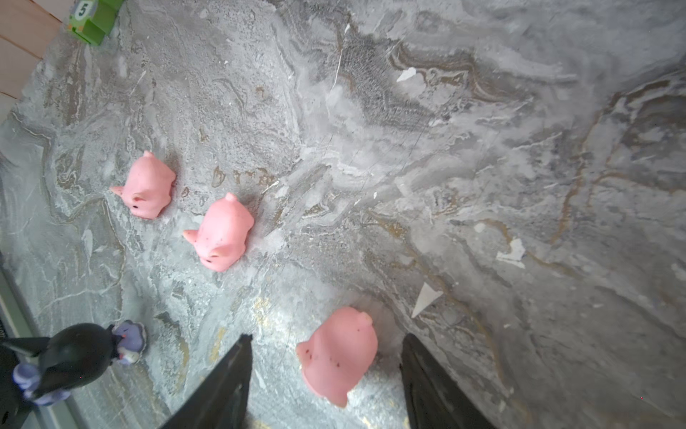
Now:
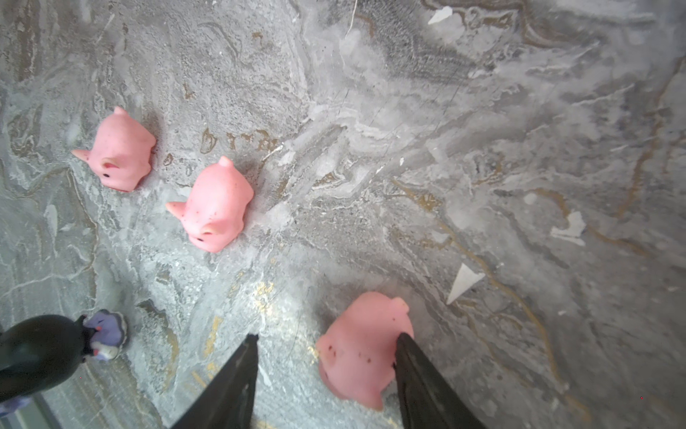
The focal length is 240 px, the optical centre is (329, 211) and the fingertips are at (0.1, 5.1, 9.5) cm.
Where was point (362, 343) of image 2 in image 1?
[333, 349]
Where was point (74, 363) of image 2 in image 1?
[104, 365]
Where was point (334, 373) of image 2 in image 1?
[312, 376]
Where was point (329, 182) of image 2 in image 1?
[316, 212]
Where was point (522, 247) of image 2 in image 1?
[473, 269]
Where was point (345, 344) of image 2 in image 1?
[320, 350]
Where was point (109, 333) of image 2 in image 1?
[133, 340]
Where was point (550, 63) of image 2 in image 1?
[494, 114]
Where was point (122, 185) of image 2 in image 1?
[147, 214]
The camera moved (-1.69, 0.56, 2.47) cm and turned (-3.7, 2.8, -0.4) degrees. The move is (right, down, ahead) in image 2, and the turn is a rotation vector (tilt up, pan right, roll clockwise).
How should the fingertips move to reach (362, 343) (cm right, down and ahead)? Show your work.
In image 1: (333, 349)
Lens distortion: small
With the camera's turn undone = (333, 349) rotated by (3.7, -2.8, 0.4) degrees = (320, 329)
Disparity in x = 320 - 362 = -42 px
Pixels from centre = 320 - 329 = -9 px
Depth = (focal length * move right - pixels from centre * move ahead) / disparity = (240 * (-1.69) - (-9) * 2.47) / (-42) = (-405.6 - (-22.23)) / (-42) = -383.37 / (-42) = 9.1 cm
Right of the camera: about 1.3 cm
Down from the camera: about 4.7 cm
From the fingertips = (right, down, depth) - fingertips = (1.3, 4.7, 9.1) - (0.1, 5.1, 9.5) = (1.2, -0.4, -0.4) cm
Would closing now pinch that exact spot? yes
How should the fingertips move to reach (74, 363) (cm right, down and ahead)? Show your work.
In image 1: (104, 365)
Lens distortion: small
With the camera's turn undone = (104, 365) rotated by (3.7, -2.8, 0.4) degrees = (89, 349)
Disparity in x = 89 - 74 = 15 px
Pixels from centre = 89 - 329 = -240 px
Depth = (focal length * move right - pixels from centre * move ahead) / disparity = (240 * (-1.69) - (-240) * 2.47) / 15 = (-405.6 - (-592.8)) / 15 = 187.2 / 15 = 12.5 cm
Right of the camera: about -13.3 cm
Down from the camera: about 7.4 cm
From the fingertips = (right, down, depth) - fingertips = (-13.3, 7.4, 12.5) - (0.1, 5.1, 9.5) = (-13.4, 2.3, 3.0) cm
Would closing now pinch that exact spot? no
